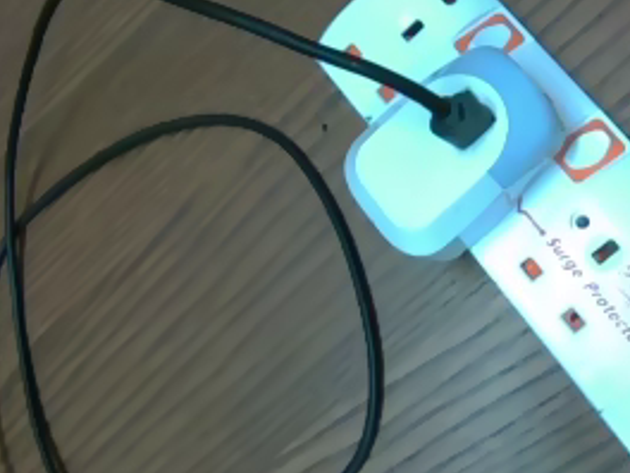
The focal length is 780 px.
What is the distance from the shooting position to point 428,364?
0.997 feet

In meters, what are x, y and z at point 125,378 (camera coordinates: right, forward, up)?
(-0.090, 0.365, -0.068)

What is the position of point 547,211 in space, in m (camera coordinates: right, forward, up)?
(0.080, 0.266, 0.008)

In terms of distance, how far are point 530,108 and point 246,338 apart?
161 millimetres

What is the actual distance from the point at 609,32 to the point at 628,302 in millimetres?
104

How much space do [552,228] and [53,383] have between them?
0.831ft

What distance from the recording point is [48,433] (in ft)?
1.25

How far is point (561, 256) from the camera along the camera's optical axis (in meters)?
0.26

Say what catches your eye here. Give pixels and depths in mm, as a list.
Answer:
- white adapter (440, 151): 250 mm

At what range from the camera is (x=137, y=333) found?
0.36m

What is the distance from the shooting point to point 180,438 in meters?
0.35

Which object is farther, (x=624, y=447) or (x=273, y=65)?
(x=273, y=65)

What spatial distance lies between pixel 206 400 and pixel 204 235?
0.07 metres

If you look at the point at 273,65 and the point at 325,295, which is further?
the point at 273,65

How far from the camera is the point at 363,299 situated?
31.6 centimetres

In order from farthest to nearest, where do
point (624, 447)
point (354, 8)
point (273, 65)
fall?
point (273, 65), point (354, 8), point (624, 447)

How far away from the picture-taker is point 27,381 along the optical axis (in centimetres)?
38.5

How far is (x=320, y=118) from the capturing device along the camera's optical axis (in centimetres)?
33.7
